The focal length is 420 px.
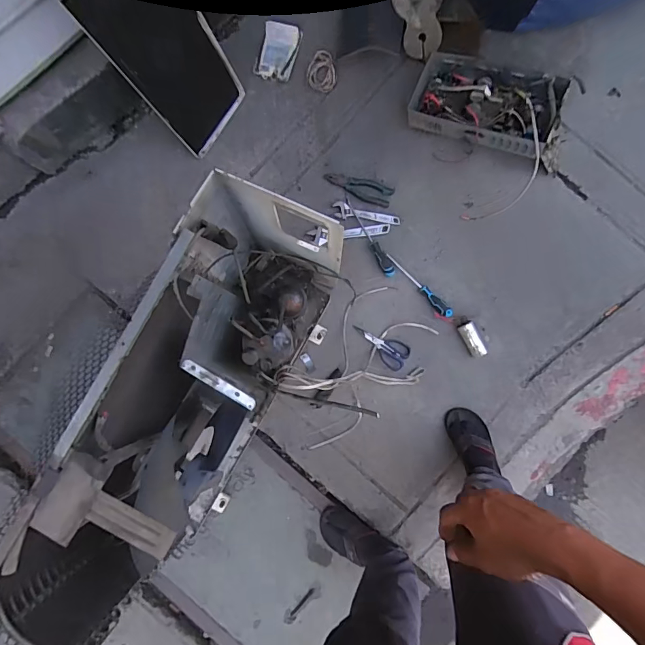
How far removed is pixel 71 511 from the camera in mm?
651

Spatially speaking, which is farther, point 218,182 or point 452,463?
point 452,463

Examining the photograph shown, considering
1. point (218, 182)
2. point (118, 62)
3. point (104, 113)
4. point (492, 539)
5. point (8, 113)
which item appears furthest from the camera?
point (104, 113)

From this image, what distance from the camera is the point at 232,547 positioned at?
1199 millimetres

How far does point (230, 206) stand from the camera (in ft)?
2.762

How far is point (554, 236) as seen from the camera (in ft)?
3.773

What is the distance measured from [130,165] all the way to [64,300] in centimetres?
43.9

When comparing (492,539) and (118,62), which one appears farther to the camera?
(118,62)

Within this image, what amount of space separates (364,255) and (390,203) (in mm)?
171

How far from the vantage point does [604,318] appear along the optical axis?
114.1cm

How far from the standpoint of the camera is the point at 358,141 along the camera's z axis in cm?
122.2

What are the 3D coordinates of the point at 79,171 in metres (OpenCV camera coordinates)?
(-0.714, -0.446, 1.239)

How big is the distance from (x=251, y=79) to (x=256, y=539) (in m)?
1.341

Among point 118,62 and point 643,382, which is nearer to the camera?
point 118,62

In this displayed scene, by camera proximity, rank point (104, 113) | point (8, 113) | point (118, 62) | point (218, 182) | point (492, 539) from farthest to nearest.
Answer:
1. point (104, 113)
2. point (8, 113)
3. point (118, 62)
4. point (218, 182)
5. point (492, 539)

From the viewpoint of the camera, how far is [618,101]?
1.173m

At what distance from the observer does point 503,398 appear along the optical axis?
1196 millimetres

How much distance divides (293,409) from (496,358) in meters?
0.593

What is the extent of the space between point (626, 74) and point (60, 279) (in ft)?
5.558

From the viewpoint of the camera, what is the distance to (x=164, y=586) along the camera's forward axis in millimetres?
1154

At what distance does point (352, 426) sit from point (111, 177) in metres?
1.015

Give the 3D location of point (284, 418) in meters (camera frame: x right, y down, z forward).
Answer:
(-0.106, 0.270, 1.179)

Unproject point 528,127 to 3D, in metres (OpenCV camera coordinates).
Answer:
(0.498, -0.472, 1.018)
